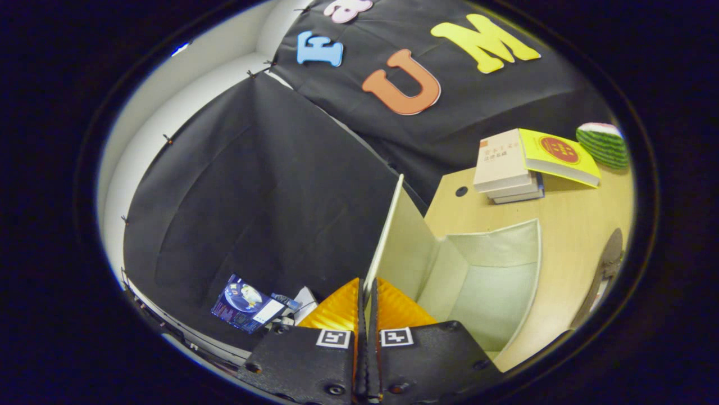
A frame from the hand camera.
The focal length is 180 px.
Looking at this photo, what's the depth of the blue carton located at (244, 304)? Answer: The depth is 64.0 cm.
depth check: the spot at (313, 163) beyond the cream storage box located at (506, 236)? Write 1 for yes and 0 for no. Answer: 1
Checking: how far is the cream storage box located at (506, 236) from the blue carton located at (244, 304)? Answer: About 111.0 cm apart.
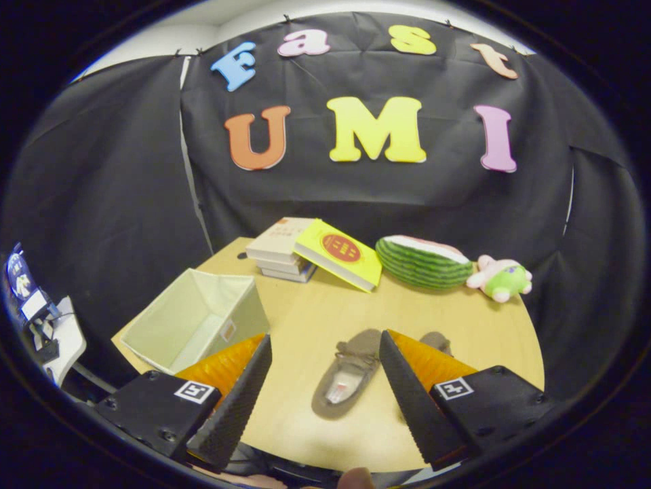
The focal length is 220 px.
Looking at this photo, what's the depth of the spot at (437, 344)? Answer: The depth is 33.0 cm.
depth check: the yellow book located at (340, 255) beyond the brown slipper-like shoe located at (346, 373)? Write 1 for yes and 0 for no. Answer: 1
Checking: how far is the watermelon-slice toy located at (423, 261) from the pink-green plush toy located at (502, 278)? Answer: About 24.3 cm apart.
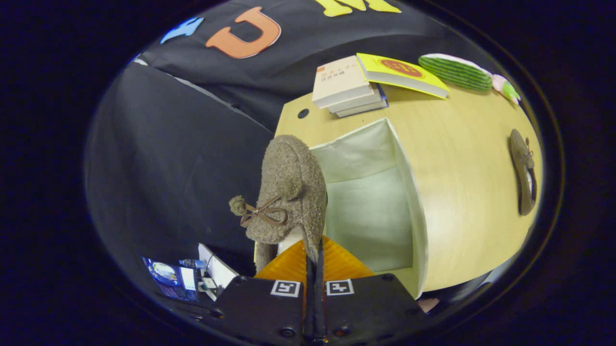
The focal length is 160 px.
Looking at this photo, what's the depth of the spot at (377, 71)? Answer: The depth is 26.5 cm.
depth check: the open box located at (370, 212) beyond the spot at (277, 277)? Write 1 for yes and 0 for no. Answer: 1
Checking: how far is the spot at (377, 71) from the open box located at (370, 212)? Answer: About 38.1 cm apart.
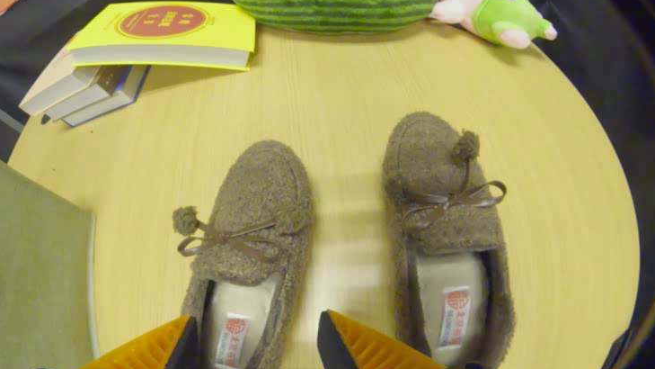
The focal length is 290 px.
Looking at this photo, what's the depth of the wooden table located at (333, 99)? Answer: The depth is 32.5 cm.
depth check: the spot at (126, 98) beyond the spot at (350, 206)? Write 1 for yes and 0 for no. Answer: 1
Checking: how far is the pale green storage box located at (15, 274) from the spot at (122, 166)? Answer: About 21.9 cm apart.
